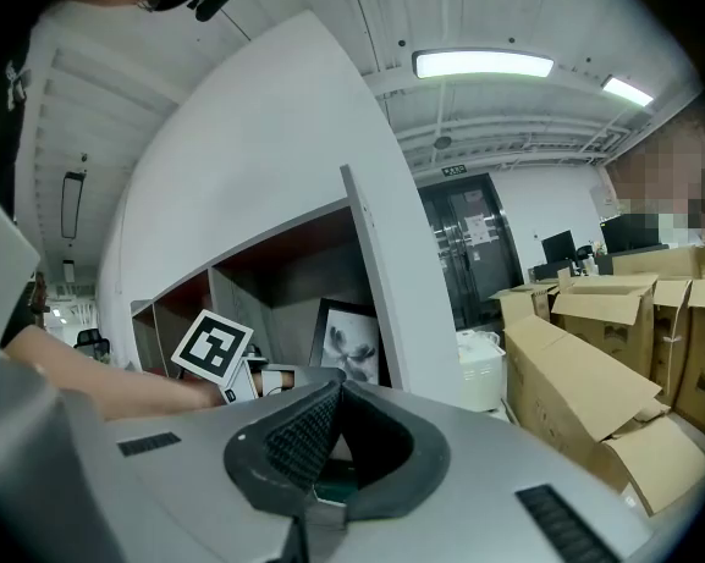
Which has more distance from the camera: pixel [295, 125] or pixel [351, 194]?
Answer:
pixel [295, 125]
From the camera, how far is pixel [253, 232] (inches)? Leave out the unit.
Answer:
15.3
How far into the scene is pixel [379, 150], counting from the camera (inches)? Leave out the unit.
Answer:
12.8
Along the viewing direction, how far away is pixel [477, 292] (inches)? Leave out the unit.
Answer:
102.0
